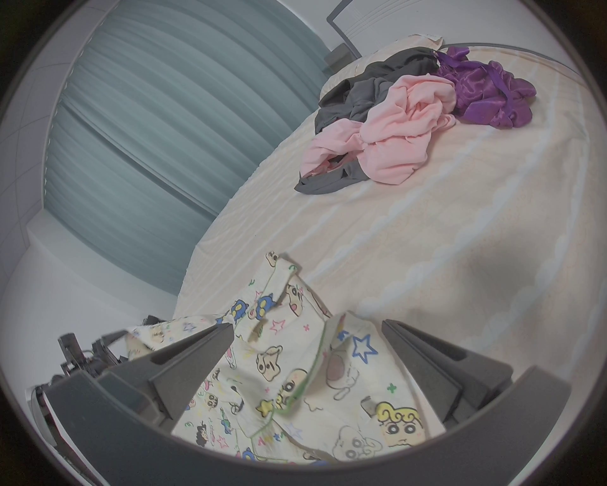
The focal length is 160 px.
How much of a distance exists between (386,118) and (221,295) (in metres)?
0.499

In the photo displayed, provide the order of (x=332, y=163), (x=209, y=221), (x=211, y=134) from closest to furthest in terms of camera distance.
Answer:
(x=332, y=163) < (x=211, y=134) < (x=209, y=221)

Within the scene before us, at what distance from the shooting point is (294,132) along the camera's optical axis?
32.78 inches

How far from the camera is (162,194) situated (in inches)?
46.36

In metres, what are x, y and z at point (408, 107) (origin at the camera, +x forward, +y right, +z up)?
(0.153, 0.140, 0.180)

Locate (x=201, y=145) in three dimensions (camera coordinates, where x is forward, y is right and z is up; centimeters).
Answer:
(105.8, -80.7, 78.3)

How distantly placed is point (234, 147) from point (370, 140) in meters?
1.303

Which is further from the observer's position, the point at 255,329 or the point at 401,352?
the point at 255,329

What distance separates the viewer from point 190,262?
1.109m

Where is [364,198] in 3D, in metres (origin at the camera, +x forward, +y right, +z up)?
(0.220, 0.089, 0.064)

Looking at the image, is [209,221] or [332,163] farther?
[209,221]

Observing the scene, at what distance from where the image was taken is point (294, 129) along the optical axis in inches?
45.36

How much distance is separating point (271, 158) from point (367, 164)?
30.47 inches

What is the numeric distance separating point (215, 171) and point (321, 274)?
1417 millimetres

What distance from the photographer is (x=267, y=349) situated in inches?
7.81

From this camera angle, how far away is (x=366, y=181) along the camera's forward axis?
235mm

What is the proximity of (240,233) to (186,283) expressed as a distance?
651 mm

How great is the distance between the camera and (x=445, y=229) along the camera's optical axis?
125 millimetres

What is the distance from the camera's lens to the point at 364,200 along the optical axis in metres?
0.218

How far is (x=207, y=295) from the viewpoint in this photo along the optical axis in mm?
477

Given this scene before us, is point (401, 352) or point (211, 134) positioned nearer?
point (401, 352)

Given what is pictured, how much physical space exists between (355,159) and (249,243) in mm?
319

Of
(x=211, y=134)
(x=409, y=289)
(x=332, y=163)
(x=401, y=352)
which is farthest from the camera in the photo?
(x=211, y=134)
